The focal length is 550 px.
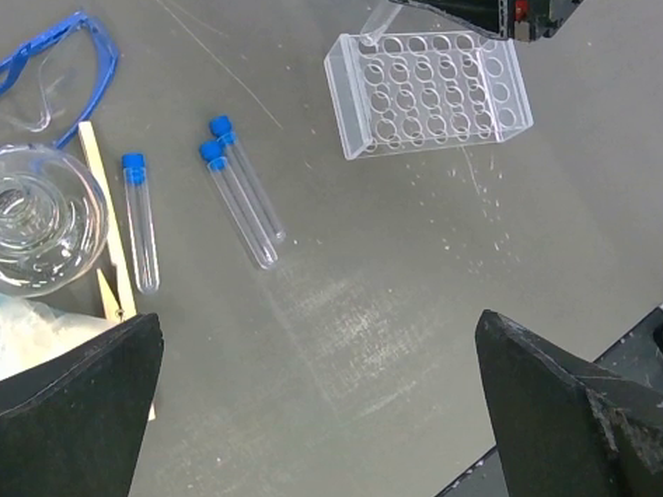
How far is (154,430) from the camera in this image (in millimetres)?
312

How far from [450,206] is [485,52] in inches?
4.47

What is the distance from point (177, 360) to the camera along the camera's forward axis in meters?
0.323

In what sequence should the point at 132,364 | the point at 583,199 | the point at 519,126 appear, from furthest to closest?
the point at 583,199
the point at 519,126
the point at 132,364

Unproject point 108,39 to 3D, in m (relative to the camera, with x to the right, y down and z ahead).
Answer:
(-0.140, -0.131, 0.339)

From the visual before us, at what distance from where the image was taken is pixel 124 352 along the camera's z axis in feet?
0.393

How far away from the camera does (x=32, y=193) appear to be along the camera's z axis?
26.3 centimetres

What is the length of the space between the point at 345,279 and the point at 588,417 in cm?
28.0

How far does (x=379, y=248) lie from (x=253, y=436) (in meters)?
0.148

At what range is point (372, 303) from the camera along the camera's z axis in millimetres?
369

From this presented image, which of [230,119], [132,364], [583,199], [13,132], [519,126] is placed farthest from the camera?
[583,199]

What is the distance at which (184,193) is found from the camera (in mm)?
341

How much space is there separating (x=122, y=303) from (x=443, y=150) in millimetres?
248

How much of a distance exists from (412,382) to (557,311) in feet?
0.434

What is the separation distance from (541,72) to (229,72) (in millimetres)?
256

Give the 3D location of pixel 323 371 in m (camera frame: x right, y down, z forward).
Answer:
(-0.006, 0.079, 0.350)

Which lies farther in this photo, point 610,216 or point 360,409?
point 610,216

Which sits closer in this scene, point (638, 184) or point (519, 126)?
point (519, 126)

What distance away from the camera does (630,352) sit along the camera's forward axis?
1.412ft

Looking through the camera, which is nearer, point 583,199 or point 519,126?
point 519,126

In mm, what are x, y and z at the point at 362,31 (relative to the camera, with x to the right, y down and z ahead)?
(22, -156, 397)

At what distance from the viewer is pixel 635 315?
440 millimetres

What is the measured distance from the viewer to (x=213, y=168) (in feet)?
1.129
